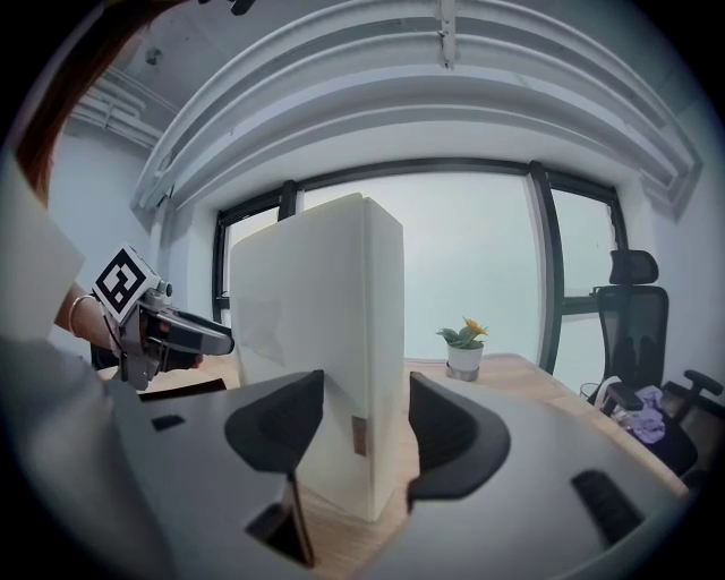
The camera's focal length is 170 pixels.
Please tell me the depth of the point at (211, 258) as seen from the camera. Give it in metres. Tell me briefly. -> The range from the camera to the point at (211, 258) is 1.310 metres.
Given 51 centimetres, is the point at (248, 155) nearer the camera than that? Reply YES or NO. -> NO.
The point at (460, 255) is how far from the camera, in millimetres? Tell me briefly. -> In this image, the depth of the point at (460, 255) is roughly 901 millimetres.
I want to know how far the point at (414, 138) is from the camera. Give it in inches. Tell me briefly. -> In this image, the depth of the point at (414, 138) is roughly 28.5 inches.
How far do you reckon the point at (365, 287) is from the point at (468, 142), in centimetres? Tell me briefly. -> Between the point at (365, 287) and the point at (468, 142), the distance is 114.5 centimetres.
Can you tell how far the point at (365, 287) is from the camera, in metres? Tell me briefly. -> Looking through the camera, the point at (365, 287) is about 0.095 metres away.
